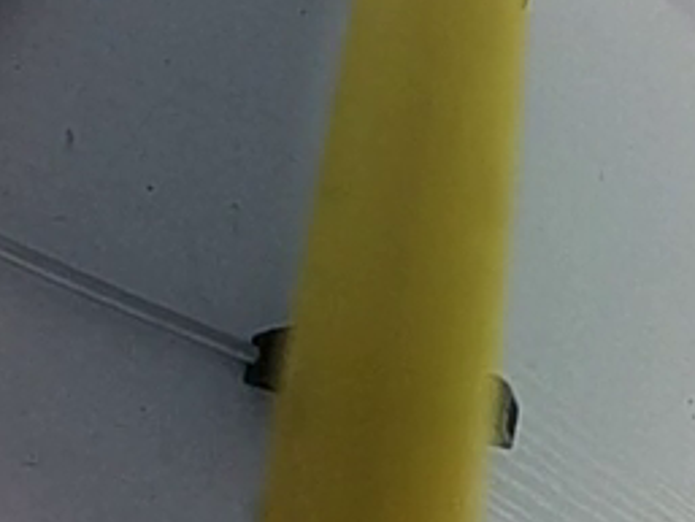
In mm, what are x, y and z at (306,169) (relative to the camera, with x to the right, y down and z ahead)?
(-12, -26, 264)

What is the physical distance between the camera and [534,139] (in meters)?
0.320

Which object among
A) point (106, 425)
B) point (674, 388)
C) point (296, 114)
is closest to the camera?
point (106, 425)

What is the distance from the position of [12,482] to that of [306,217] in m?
0.111

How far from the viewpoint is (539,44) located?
339 millimetres

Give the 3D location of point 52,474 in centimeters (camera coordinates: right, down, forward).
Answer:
(-6.8, 4.9, 20.1)

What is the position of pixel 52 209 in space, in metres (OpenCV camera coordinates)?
(-0.073, -0.012, 0.220)

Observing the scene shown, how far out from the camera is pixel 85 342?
0.214 meters

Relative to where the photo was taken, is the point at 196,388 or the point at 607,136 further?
the point at 607,136

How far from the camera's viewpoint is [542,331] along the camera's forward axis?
29.5 cm

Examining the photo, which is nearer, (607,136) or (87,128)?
(87,128)

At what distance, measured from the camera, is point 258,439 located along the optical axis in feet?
0.762

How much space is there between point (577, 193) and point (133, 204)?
0.544ft

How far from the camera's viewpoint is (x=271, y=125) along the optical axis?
26.2cm

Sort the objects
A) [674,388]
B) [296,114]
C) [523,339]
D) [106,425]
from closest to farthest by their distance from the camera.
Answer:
[106,425] → [296,114] → [523,339] → [674,388]

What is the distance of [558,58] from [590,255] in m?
0.079

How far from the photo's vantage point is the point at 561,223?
316 millimetres

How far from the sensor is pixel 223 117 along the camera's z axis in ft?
0.833

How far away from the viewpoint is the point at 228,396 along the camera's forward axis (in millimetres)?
231

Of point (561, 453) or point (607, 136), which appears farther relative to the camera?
point (607, 136)

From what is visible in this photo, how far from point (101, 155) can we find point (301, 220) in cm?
6.0

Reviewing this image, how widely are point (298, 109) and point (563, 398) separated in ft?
0.411

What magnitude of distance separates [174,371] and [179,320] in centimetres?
1.3
